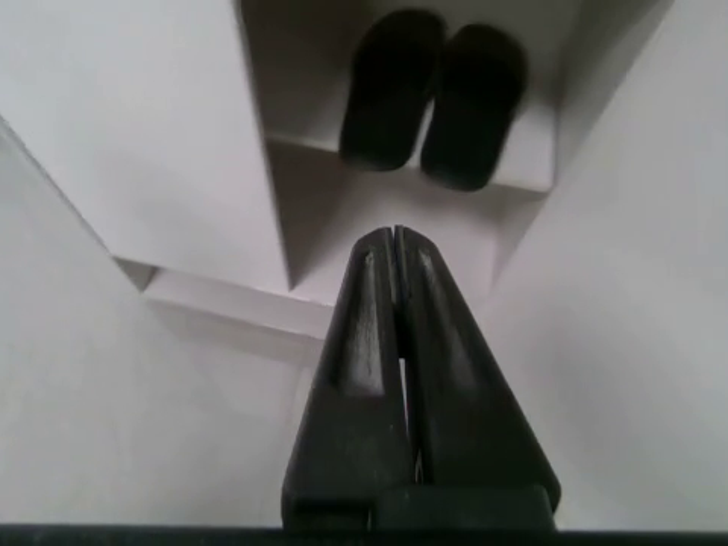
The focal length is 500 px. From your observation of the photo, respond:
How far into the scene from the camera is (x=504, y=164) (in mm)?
495

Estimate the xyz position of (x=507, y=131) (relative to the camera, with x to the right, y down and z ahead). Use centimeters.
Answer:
(14.3, -14.2, 49.3)

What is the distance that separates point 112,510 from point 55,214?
0.520 meters

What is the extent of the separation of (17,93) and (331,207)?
15.49 inches

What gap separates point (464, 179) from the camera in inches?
19.36

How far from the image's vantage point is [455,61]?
0.487 meters

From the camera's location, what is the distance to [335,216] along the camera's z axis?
0.720 meters

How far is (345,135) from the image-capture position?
50.6cm

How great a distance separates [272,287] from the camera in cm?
71.4

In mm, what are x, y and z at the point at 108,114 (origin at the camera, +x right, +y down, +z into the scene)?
(-242, -150, 462)

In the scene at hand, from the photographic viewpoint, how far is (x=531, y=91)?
51.0cm

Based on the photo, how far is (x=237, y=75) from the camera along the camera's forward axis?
38.3 centimetres
